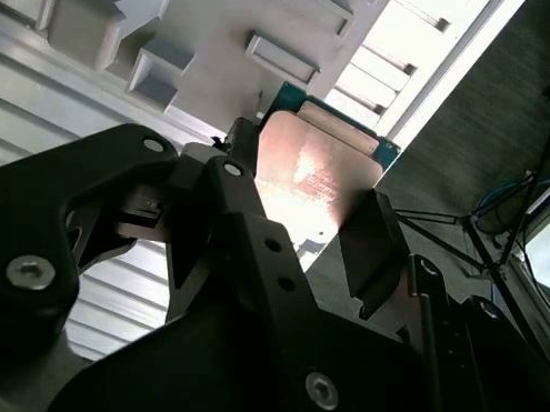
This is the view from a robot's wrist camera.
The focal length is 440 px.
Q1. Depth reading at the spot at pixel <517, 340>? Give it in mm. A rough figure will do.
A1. 102

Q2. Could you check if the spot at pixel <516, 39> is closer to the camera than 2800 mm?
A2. Yes

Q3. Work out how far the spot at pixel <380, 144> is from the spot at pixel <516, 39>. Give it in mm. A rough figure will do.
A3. 1209

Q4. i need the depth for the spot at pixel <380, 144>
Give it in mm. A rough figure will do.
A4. 142

